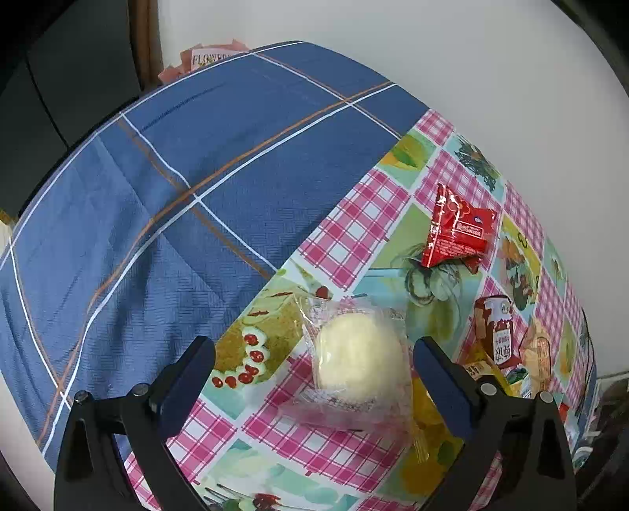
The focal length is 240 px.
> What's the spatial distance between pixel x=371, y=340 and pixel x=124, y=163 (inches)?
Around 10 in, point to point.
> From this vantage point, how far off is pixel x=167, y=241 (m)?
Roughly 0.15 m from the viewpoint.
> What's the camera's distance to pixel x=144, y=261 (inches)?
Depth: 6 in.
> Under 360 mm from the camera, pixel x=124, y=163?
yes
